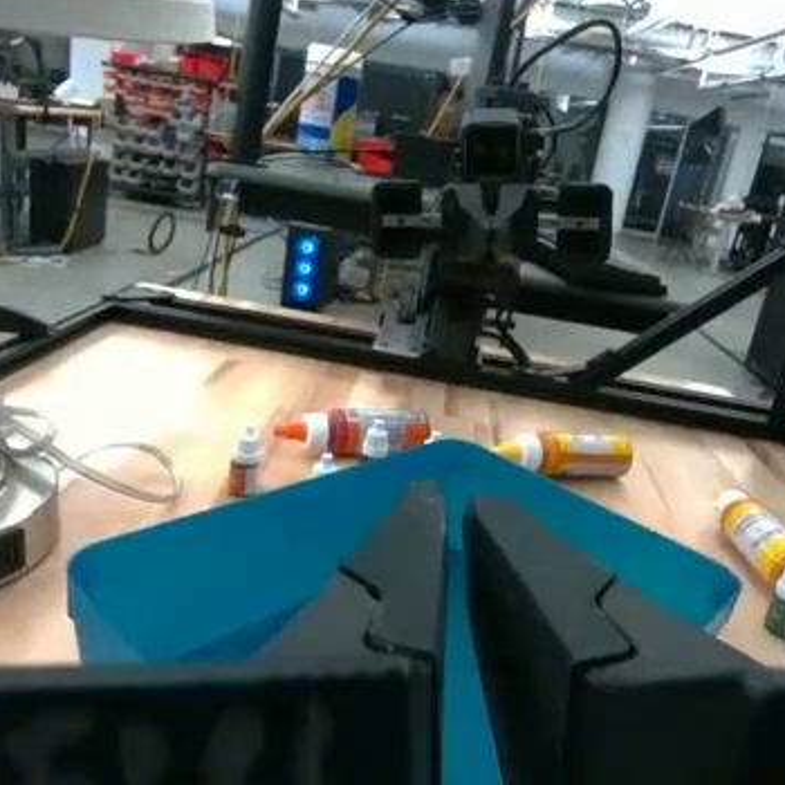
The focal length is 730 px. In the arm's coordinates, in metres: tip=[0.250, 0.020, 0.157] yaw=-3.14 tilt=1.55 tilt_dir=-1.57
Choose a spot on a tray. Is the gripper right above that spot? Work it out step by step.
Tray: pixel (259, 570)
Going straight down, the gripper lands: below the image
Error right in the image ≈ -0.052 m
Error up in the image ≈ 0.195 m
Image right, in the arm's axes = (cos(yaw), sin(yaw)) = (cos(-3.14), sin(-3.14)) = (-1.000, -0.002)
Image up, in the arm's axes = (-sin(yaw), cos(yaw)) = (0.002, -1.000)
Move = error right × image right + error up × image up = -0.052 × (-1.000, -0.002) + 0.195 × (0.002, -1.000) = (0.052, -0.195) m
Target = tip + move = (0.250, 0.020) + (0.052, -0.195) = (0.302, -0.175) m
Length of the move = √(0.052² + (-0.195)²) = 0.202 m
Lined up (within 0.02 m)? 0.202 ≥ 0.02, so no
